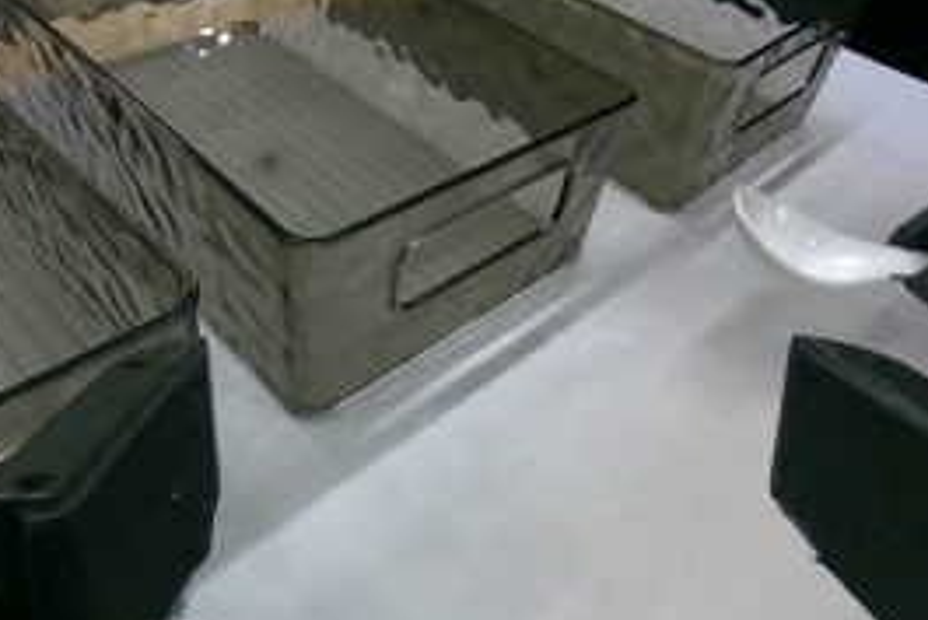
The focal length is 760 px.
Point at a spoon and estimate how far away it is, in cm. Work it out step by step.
Location: (828, 257)
Endpoints: (737, 220), (902, 280)
Span in pixels = sqrt((902 - 737)**2 + (280 - 220)**2) = 176 px
Physical span ~ 6.5 cm
Distance from the camera = focal length * physical span / span in pixels = 760 * 6.5 / 176 = 28.1 cm
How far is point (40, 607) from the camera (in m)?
0.062
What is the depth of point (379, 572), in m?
0.218
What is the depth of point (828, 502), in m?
0.087
